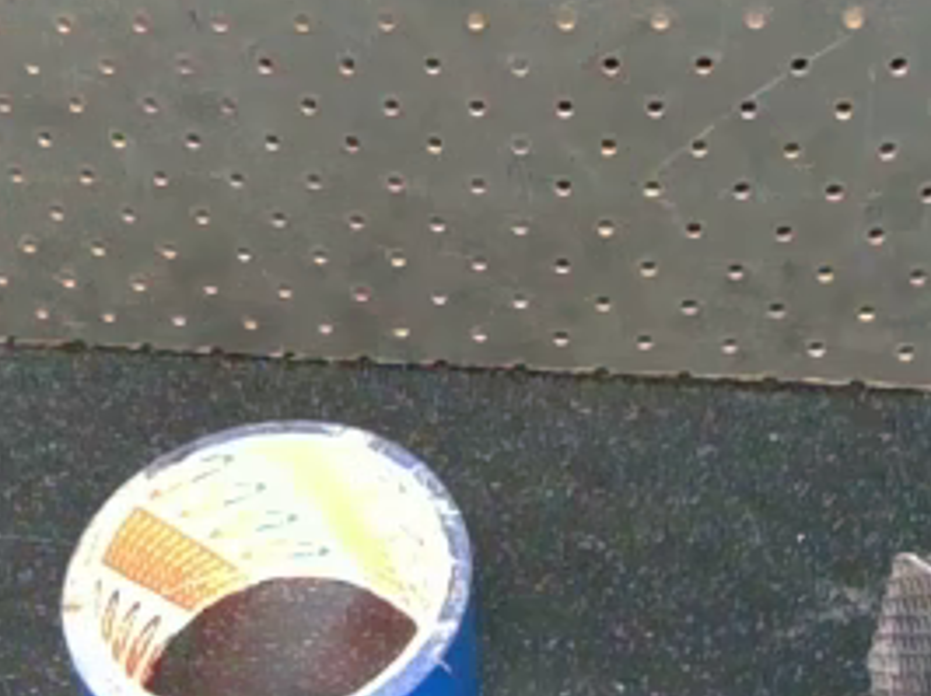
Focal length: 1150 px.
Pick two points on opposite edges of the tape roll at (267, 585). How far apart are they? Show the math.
True size ≈ 8.3 cm
Edges: (64, 634), (470, 634)
Apparent size = 470 − 64 = 406 px
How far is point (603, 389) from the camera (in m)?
0.369
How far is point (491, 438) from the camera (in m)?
0.354
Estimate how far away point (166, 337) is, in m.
0.408
